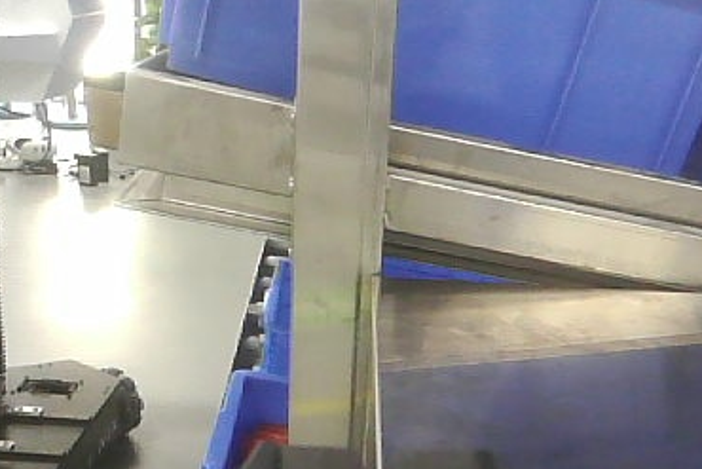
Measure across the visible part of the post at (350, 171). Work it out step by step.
Actual span ≈ 6.2 cm
Opposite edges: (295, 170), (386, 172)
Span in the image = √((386 - 295)² + (172 - 170)²) = 91 px
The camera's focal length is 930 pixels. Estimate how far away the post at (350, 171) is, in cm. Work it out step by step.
Distance from the camera = focal length × actual span / span in the image = 930 × 6.2 / 91 = 63.4 cm
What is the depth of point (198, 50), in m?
0.692
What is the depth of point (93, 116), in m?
0.663
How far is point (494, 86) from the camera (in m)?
0.732
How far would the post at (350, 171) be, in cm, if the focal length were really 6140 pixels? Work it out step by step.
Distance from the camera = focal length × actual span / span in the image = 6140 × 6.2 / 91 = 418.3 cm
